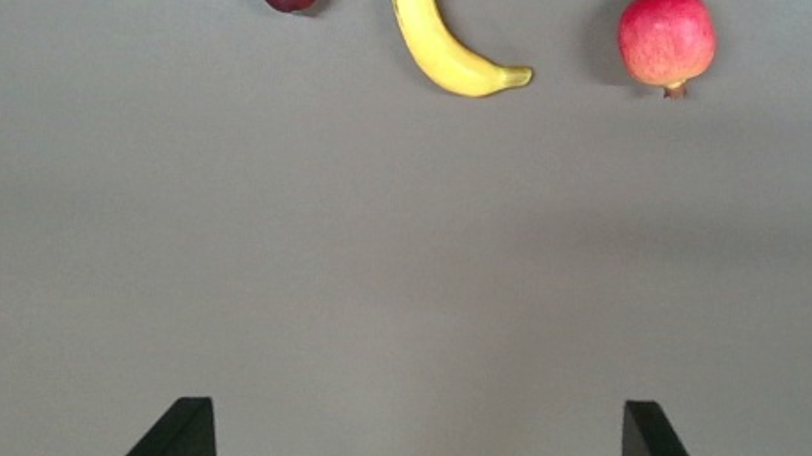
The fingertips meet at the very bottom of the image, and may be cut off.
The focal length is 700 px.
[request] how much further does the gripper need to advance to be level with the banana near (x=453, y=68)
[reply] About 42.6 cm.
